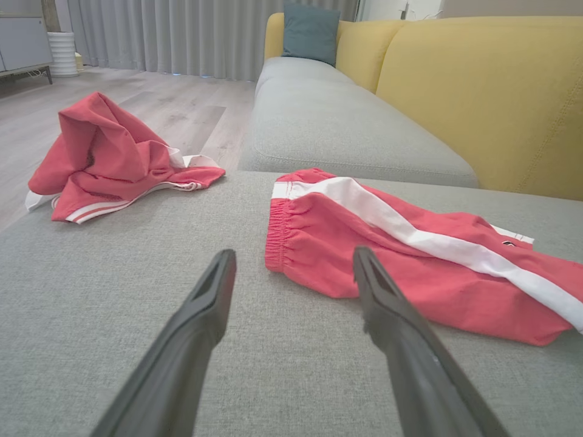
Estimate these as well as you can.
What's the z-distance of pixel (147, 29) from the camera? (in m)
About 3.158 meters.
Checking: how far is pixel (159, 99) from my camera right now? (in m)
About 2.320 meters.
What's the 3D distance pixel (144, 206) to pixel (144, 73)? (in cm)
About 355.8 centimeters.
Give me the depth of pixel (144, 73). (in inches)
About 126.7 inches.
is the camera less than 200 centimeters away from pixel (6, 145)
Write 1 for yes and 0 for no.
1
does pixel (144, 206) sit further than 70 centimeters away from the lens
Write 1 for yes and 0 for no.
0
